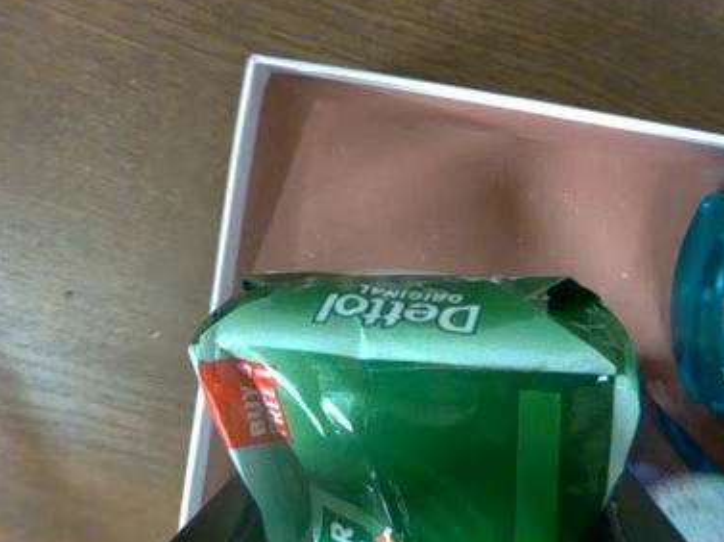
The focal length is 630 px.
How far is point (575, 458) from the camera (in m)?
0.07
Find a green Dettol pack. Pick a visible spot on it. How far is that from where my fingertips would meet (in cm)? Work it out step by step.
Where the fingertips would meet: pixel (386, 484), depth ≈ 9.5 cm
Green Dettol pack: pixel (421, 398), depth ≈ 7.1 cm
Forward = object depth - fingertip depth = 7.1 - 9.5 = -2.4 cm
Right of the fingertips ≈ 0.4 cm
Down from the fingertips ≈ -1.9 cm
Distance = √(forward² + right² + down²) = √((-2.4)² + 0.4² + (-1.9)²) = 3.1 cm
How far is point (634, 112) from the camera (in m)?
0.24
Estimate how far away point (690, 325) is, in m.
0.22
